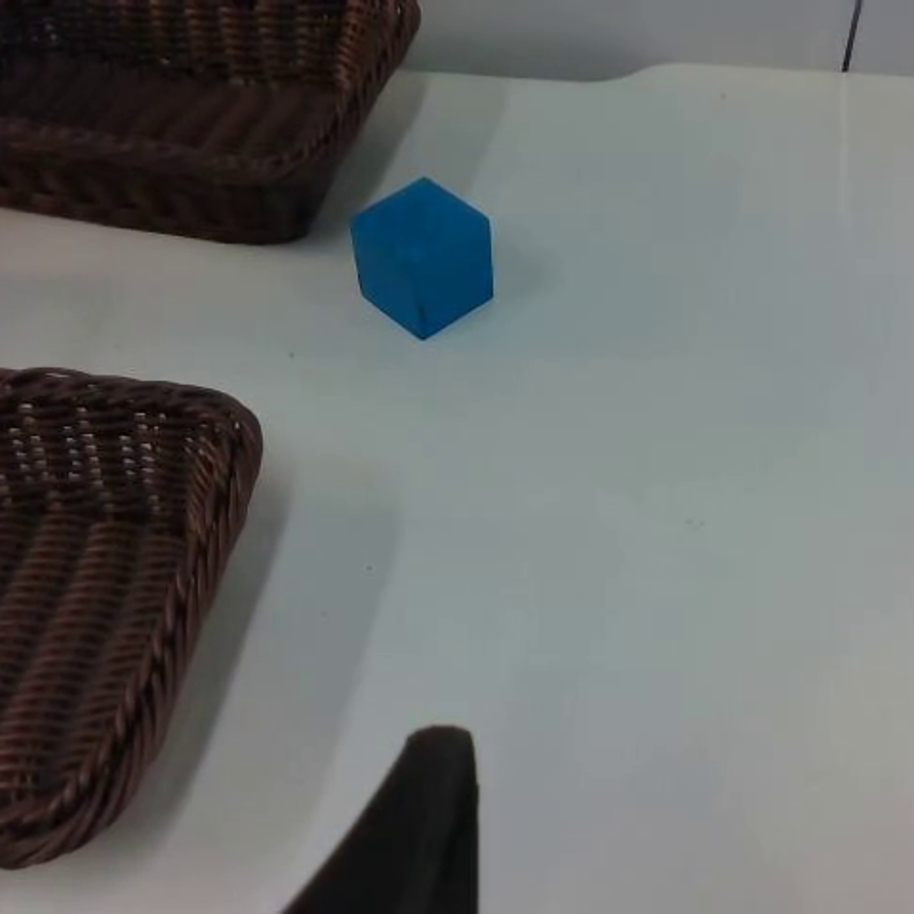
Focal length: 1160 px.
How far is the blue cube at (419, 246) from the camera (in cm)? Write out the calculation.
True size ≈ 6.5 cm
Edges: (391, 197), (459, 316)
Size in the image = √((459 - 391)² + (316 - 197)²) = 137 px
Depth = focal length · true size / size in the image = 1160 · 6.5 / 137 = 55.0 cm
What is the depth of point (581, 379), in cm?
55.2
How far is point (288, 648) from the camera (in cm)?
45.6
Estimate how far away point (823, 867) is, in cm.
39.5
